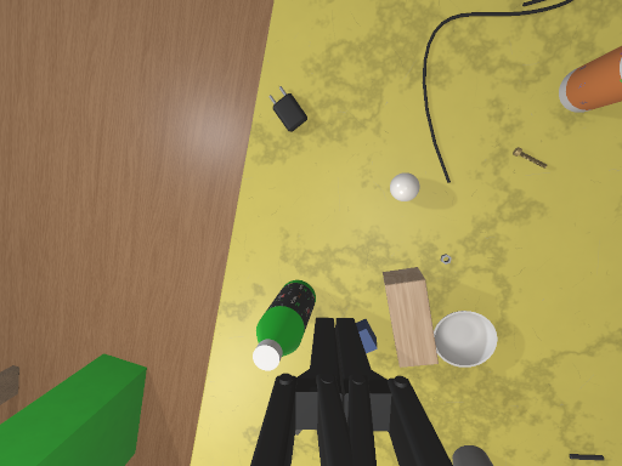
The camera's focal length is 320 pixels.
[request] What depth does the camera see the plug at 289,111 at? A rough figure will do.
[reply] The plug at 289,111 sits about 45 centimeters away.
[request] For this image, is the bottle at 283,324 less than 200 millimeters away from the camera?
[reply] No
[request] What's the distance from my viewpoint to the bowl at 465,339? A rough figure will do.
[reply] Roughly 49 centimeters from the viewpoint.
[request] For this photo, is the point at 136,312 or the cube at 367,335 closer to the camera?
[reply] The cube at 367,335 sits closer.
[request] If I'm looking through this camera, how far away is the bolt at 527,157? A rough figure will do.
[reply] I'd estimate 43 centimeters.
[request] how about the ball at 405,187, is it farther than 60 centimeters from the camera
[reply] No
